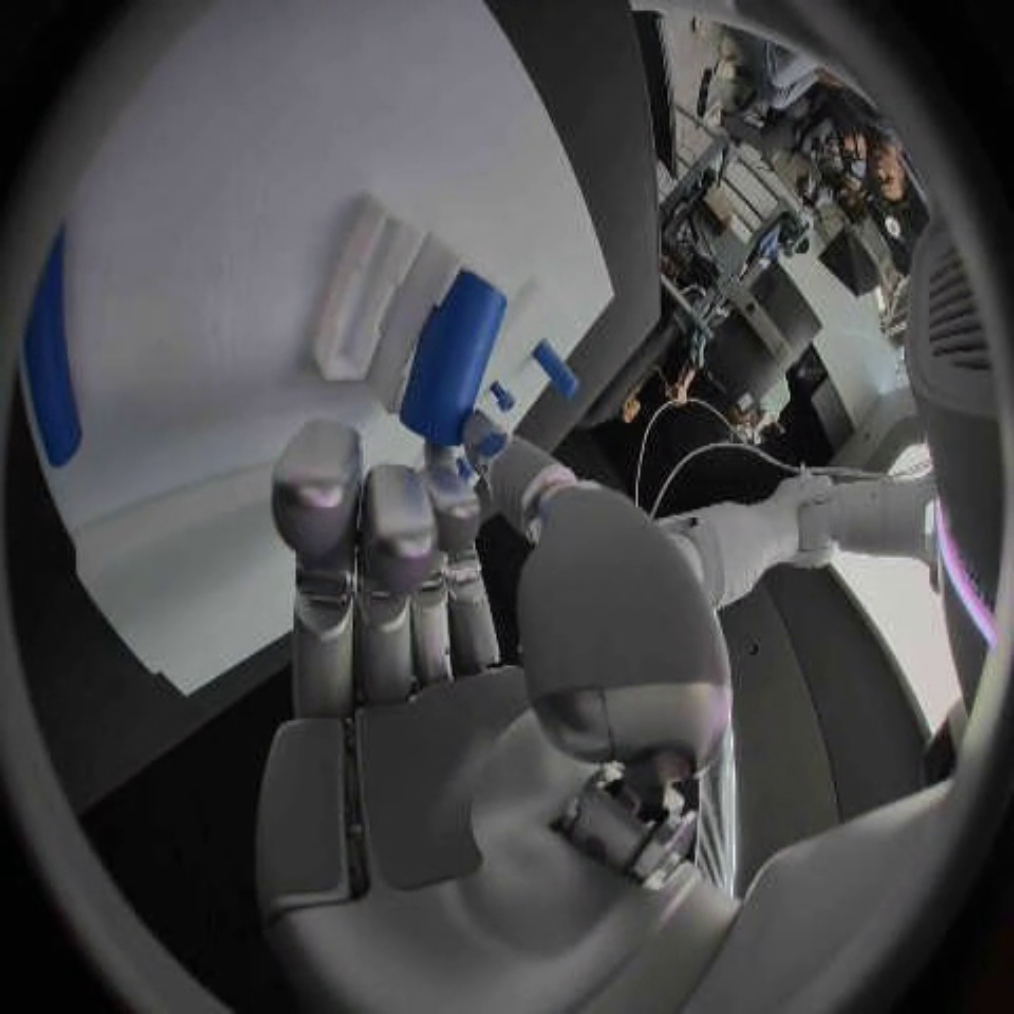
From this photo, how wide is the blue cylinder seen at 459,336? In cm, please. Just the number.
3.0
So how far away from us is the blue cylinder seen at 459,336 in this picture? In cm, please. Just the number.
10.9
